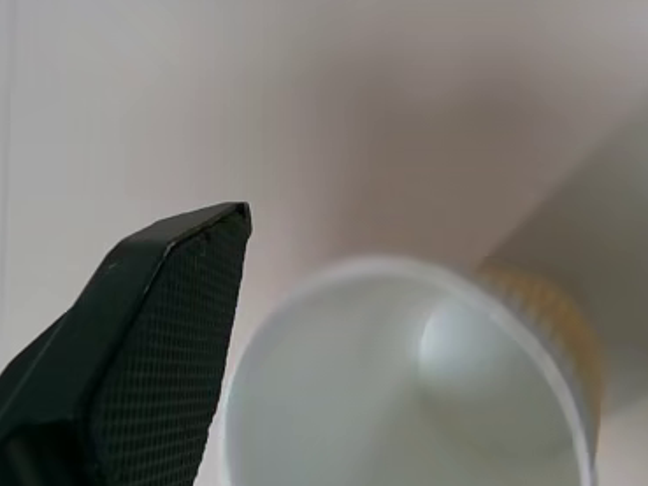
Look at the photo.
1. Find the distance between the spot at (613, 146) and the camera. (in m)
0.188 m
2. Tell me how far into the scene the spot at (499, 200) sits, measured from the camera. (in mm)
205 mm
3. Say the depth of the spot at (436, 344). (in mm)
211 mm
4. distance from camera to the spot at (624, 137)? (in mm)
186 mm
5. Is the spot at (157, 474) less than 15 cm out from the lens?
yep
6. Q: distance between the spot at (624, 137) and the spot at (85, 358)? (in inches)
6.5 in
